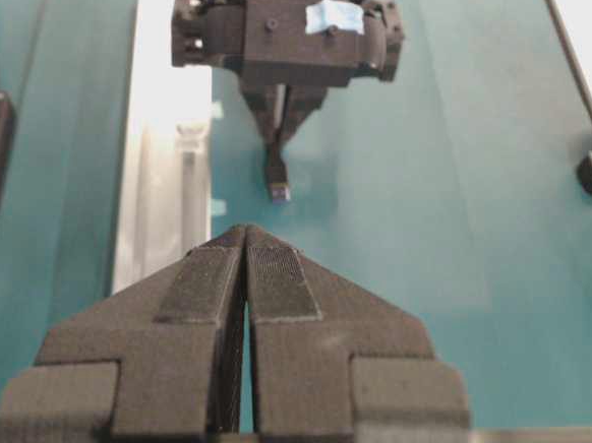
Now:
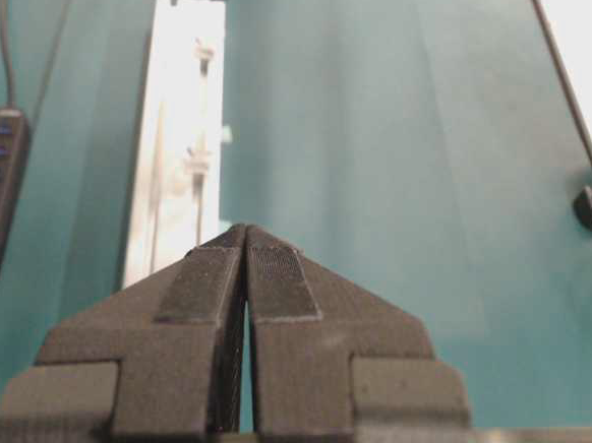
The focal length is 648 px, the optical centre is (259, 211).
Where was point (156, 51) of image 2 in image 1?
[141, 26]
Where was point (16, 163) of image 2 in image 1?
[1, 148]
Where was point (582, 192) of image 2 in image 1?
[585, 158]
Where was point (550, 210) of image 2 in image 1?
[553, 179]
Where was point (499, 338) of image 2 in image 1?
[502, 312]
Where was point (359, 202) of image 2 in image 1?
[355, 177]
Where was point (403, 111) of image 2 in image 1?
[399, 80]
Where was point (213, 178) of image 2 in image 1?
[203, 156]
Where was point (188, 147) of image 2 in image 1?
[177, 125]
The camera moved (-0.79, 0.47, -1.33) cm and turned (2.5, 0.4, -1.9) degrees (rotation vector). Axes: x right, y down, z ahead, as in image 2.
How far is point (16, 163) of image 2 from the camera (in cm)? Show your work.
Same point in image 1: (1, 148)
Lens distortion: small
Corrected for the turn = (1, 148) rotated by (-2.5, -0.4, 1.9) degrees = (-2, 168)
Parallax in x = -2 - 16 = -18 px
Pixels from centre = -2 - 259 = -261 px
Depth = (focal length * move right - pixels from centre * move ahead) / parallax = (648 * (-0.79) - (-261) * (-1.33)) / (-18) = (-511.92 - 347.13) / (-18) = -859.05 / (-18) = 47.7 cm
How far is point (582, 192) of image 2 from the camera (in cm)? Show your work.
Same point in image 1: (585, 158)
Lens distortion: small
Corrected for the turn = (585, 158) rotated by (-2.5, -0.4, 1.9) degrees = (580, 197)
Parallax in y = 197 - 192 = 5 px, too small to triangulate
Depth by eye ≈ 52.2 cm
